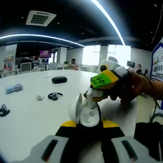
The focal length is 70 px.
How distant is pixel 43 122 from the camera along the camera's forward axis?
0.344 feet

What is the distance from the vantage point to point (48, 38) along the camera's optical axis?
3.704m

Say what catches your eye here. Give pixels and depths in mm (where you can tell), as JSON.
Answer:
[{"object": "black ear-hook earbud", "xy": [54, 96], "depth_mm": 203}, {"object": "white table", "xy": [20, 122]}, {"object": "open white earbud case", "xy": [87, 114], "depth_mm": 88}, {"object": "black oval case", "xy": [59, 79], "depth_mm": 376}]

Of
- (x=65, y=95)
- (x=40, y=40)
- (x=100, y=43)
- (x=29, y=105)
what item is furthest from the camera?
(x=100, y=43)

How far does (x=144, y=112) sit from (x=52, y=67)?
10.494 ft

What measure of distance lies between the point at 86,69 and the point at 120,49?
270.1 centimetres

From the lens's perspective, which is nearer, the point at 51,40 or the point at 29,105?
the point at 29,105

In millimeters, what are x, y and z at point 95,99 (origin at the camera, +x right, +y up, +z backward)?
(20, -26, -100)

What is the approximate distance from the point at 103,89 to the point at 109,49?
16.550 ft

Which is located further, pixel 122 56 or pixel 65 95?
pixel 122 56

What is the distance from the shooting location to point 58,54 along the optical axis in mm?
6055

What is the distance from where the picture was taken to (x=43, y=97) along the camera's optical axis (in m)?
0.204

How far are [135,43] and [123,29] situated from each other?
1.685m

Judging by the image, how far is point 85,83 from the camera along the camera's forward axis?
1.337 feet

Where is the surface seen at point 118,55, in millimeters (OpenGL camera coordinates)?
(2307, 1719, -3906)

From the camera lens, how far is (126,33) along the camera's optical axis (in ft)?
7.763

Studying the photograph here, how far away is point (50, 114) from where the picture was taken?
5.26 inches

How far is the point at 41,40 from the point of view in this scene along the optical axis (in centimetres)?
381.8
